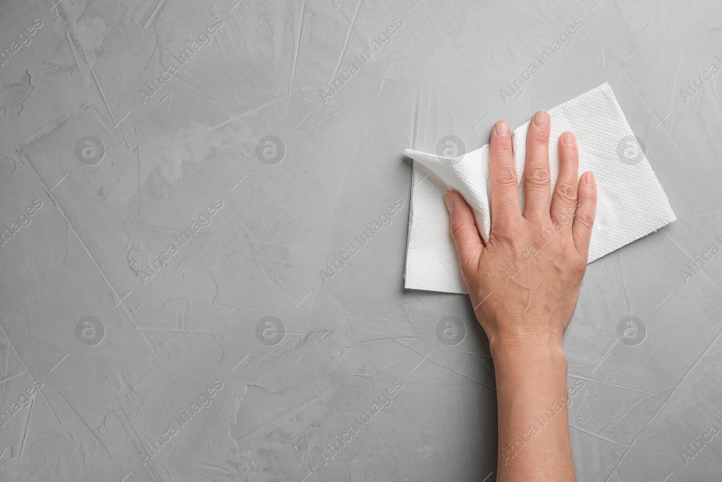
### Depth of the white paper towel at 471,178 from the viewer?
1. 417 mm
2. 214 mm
1

